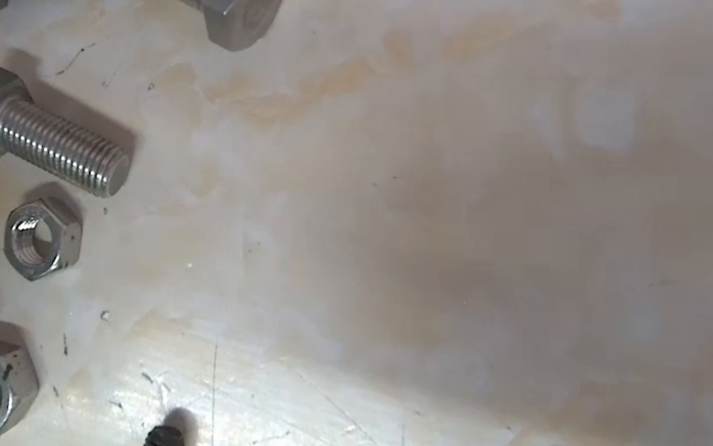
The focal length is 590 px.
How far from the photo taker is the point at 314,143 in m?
0.17

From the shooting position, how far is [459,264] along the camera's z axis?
0.539 feet

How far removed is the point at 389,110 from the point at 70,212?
103 millimetres

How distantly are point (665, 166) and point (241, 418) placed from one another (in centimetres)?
12.5

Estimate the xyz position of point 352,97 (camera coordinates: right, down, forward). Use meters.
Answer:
(-0.002, -0.033, 0.164)

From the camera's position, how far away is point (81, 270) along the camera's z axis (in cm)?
17.4

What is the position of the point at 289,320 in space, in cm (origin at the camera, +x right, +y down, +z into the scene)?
(-2.0, 2.5, 16.9)

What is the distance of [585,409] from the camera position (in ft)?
0.54

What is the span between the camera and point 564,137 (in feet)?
0.53

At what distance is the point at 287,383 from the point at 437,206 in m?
0.06

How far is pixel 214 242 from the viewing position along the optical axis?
0.557ft

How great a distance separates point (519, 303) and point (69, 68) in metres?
0.15

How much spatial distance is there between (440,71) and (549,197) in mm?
40

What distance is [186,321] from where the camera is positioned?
172mm

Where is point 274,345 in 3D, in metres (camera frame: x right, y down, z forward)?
(-0.025, 0.032, 0.169)

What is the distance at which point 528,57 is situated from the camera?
6.32 inches

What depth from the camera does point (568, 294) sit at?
0.16 metres

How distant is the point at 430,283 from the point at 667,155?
0.06 metres
